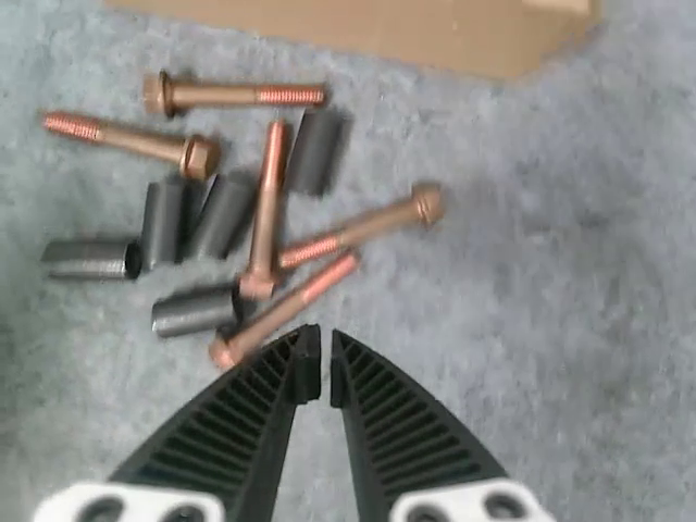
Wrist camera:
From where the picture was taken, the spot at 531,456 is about 0.23m away.
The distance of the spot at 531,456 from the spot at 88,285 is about 0.22m.
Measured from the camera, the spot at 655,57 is 0.23m away.
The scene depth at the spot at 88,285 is 0.22m.
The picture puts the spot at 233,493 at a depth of 0.08m.
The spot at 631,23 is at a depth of 0.23m.
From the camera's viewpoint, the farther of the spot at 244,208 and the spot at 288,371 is the spot at 244,208.
